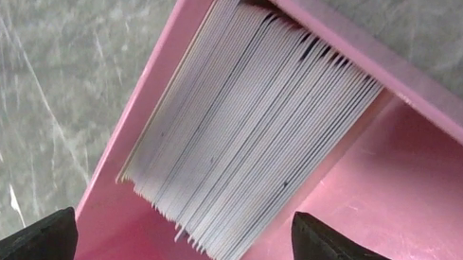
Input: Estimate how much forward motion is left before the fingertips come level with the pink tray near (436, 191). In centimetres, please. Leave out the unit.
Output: 1.3
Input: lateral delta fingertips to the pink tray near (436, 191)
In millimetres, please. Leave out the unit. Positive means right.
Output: 98
